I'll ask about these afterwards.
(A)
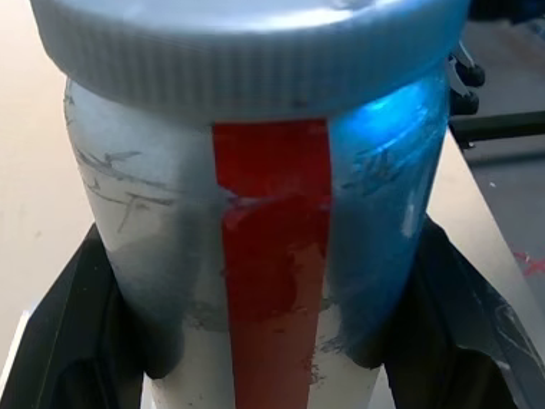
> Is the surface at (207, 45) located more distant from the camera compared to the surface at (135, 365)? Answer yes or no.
No
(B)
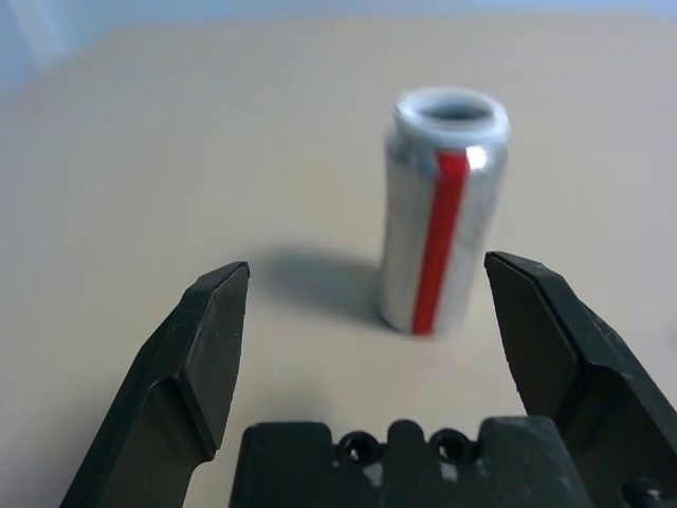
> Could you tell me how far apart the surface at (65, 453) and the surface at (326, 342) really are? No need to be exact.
Approximately 0.12 m
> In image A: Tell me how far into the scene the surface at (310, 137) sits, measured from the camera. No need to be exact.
Approximately 0.07 m
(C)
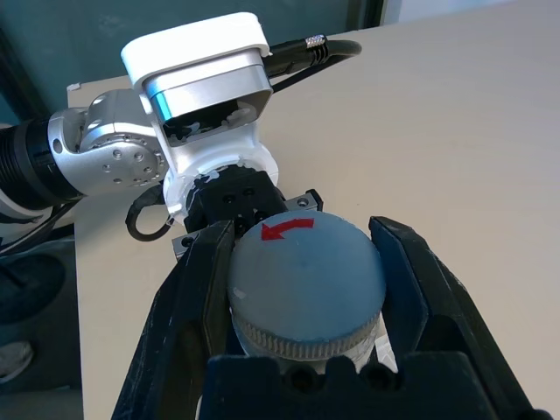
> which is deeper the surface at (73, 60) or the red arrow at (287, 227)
The surface at (73, 60)
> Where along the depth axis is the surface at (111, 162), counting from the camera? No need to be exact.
Approximately 0.22 m
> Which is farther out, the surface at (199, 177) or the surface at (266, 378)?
The surface at (199, 177)
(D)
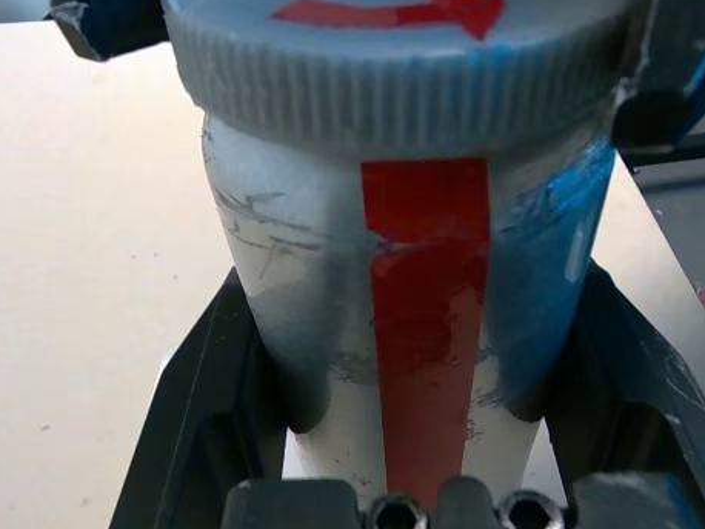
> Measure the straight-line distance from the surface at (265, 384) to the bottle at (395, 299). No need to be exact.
Approximately 0.03 m
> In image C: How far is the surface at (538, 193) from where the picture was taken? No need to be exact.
Approximately 0.42 m
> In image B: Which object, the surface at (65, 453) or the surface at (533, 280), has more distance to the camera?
The surface at (65, 453)
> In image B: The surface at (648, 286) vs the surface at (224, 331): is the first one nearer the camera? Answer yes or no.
No
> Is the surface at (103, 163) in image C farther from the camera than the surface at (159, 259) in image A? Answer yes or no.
Yes
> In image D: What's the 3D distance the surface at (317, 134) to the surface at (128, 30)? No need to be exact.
Approximately 0.04 m
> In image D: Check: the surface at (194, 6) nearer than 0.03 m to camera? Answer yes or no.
No
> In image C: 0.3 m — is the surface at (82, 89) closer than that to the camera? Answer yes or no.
No
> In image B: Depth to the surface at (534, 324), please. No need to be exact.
Approximately 0.10 m
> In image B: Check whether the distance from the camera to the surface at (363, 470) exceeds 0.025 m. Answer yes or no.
Yes
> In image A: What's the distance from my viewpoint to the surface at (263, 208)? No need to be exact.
Approximately 0.08 m
